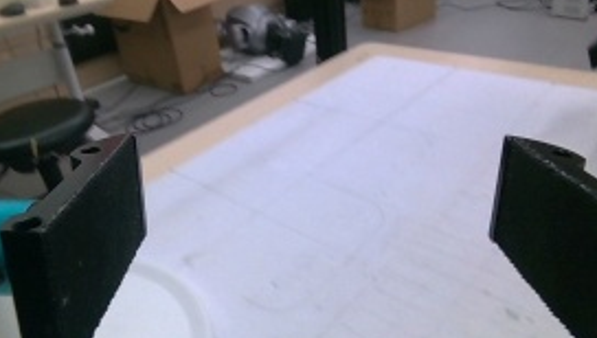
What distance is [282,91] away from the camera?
0.705m

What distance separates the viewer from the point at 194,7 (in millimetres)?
2249

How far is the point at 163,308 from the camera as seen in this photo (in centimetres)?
32.5

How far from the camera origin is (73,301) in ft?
0.240

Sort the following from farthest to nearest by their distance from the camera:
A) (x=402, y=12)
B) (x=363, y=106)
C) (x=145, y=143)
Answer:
1. (x=402, y=12)
2. (x=145, y=143)
3. (x=363, y=106)

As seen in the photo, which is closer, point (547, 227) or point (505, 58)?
point (547, 227)

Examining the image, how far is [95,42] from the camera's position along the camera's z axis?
260.9 centimetres

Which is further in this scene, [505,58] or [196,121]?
[505,58]

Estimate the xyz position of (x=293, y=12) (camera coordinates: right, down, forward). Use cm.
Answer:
(-4.3, -115.3, 343.8)

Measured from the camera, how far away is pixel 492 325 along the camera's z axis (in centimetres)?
30.7

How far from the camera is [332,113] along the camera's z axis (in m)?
0.587

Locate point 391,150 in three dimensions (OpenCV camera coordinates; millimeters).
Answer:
(95, -20, 496)

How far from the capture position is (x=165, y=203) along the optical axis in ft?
1.476

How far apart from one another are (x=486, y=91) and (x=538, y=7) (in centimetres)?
316.0

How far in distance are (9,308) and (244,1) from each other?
3.209m

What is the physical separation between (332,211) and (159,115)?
78.24 inches

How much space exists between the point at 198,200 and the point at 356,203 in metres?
0.147

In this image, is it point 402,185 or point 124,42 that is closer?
point 402,185

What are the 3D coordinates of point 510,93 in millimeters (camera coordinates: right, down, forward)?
(258, -93, 590)

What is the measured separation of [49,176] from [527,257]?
48.46 inches

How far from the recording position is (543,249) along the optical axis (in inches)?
3.63

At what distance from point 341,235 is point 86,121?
3.214ft

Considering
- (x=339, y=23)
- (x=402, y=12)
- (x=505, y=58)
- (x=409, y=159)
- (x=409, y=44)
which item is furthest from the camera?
(x=402, y=12)
